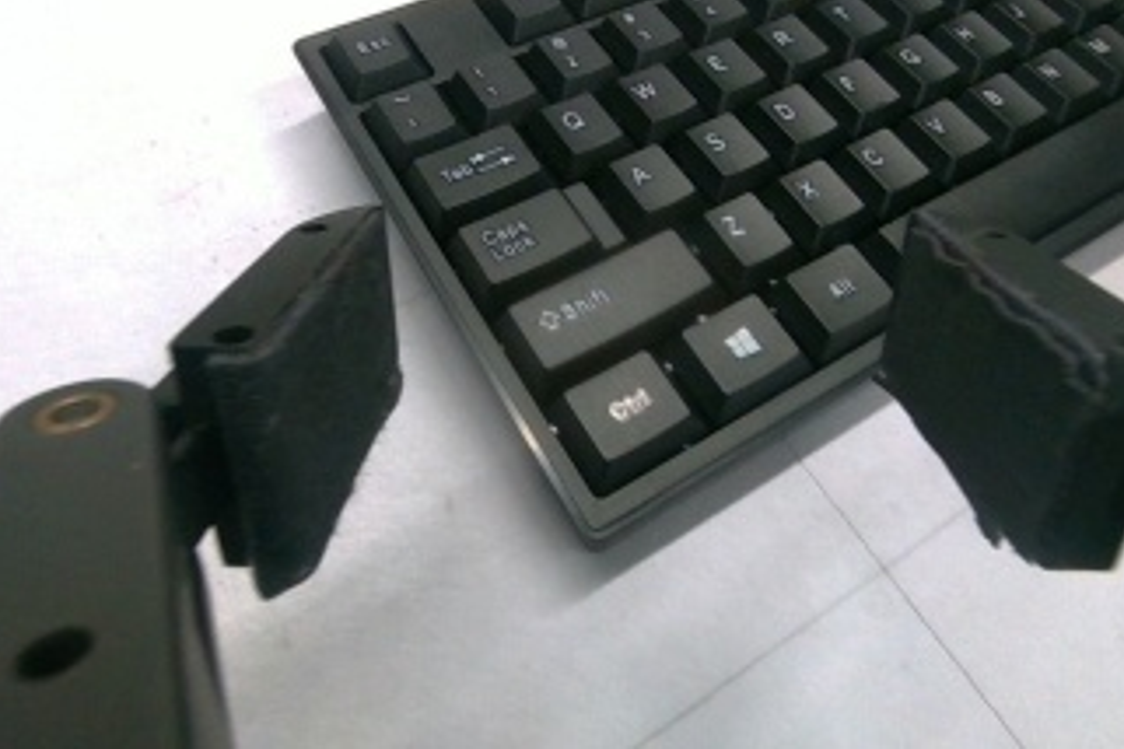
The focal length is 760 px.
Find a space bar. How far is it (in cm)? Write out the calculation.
Pixel: (1062, 176)
Opposite edges: (1081, 124), (1118, 191)
Size in the image = √((1118 − 1081)² + (191 − 124)²) = 77 px
Actual size ≈ 1.8 cm
Distance = focal length × actual size / size in the image = 760 × 1.8 / 77 = 17.8 cm
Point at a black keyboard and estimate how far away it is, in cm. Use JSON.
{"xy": [656, 124], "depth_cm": 15.7}
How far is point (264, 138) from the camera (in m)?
0.175
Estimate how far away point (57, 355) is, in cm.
14.3
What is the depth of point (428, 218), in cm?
14.6
